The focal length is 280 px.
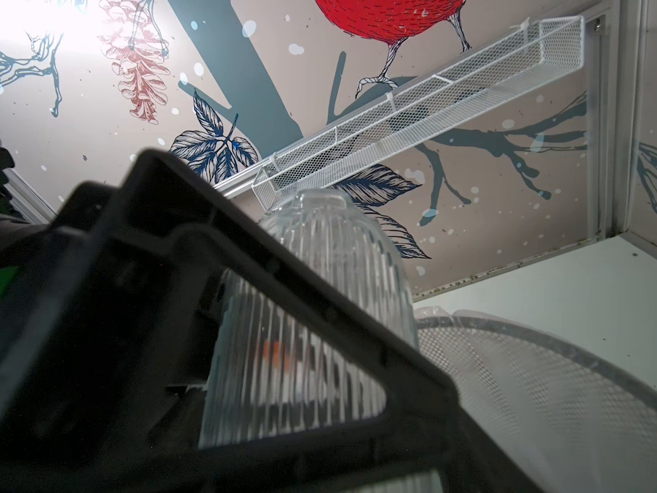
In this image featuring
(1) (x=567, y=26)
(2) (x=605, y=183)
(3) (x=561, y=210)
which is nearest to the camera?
(1) (x=567, y=26)

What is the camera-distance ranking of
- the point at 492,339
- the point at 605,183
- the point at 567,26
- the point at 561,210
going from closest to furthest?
the point at 492,339 < the point at 567,26 < the point at 605,183 < the point at 561,210

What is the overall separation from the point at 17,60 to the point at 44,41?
0.210 ft

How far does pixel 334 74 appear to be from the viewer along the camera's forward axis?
1.479 ft

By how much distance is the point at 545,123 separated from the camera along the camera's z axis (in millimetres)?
487

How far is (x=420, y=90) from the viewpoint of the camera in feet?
1.380

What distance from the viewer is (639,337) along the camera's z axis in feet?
1.288

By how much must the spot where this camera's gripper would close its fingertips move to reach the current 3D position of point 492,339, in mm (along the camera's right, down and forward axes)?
(118, 10, 103)

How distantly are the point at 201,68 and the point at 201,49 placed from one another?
0.086 ft

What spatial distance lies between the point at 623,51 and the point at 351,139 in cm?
39.1

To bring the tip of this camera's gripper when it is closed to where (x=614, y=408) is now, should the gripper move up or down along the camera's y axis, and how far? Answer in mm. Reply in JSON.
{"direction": "down", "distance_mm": 36}

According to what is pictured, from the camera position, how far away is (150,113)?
476 mm

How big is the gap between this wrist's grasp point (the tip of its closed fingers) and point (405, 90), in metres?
0.437

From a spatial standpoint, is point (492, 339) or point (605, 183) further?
point (605, 183)

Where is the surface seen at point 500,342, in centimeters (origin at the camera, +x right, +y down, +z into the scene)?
(11.7, 6.1, 19.6)

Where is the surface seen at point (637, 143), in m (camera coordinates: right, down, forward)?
(0.487, -0.151, 0.463)

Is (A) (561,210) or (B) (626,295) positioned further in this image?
(A) (561,210)

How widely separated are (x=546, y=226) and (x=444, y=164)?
10.03 inches

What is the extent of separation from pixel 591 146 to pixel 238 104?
0.613 metres

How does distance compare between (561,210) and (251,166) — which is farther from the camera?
(561,210)

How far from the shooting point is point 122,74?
44.6cm

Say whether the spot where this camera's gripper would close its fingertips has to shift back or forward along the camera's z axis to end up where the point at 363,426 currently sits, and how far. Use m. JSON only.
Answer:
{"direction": "back", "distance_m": 0.039}

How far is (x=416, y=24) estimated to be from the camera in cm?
41.7

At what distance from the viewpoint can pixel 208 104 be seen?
1.542 feet

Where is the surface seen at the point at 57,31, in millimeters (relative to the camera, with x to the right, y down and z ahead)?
(-434, -320, 414)

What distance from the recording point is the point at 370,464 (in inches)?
2.11

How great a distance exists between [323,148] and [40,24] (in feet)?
1.589
